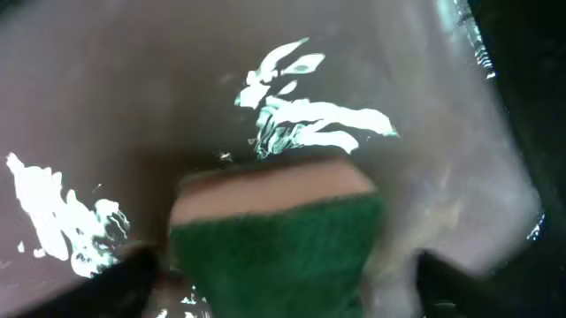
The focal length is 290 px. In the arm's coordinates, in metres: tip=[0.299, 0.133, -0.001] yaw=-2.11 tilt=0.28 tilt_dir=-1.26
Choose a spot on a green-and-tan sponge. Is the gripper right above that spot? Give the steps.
Green-and-tan sponge: pixel (275, 234)
Where the gripper would land: (277, 249)
Gap right in the image ~ -0.005 m
Gap up in the image ~ 0.020 m
Image right, in the arm's axes = (cos(yaw), sin(yaw)) = (cos(-2.11), sin(-2.11)) = (-0.513, -0.858)
Image up, in the arm's axes = (-sin(yaw), cos(yaw)) = (0.858, -0.513)
Move = gap right * image right + gap up * image up = -0.005 * (-0.513, -0.858) + 0.020 * (0.858, -0.513) = (0.020, -0.006) m
New position = tip + move = (0.299, 0.133) + (0.020, -0.006) = (0.319, 0.127) m
Length of the move = sqrt(0.020**2 + (-0.006)**2) = 0.021 m
Lined up (within 0.02 m)? 0.021 >= 0.02, so no
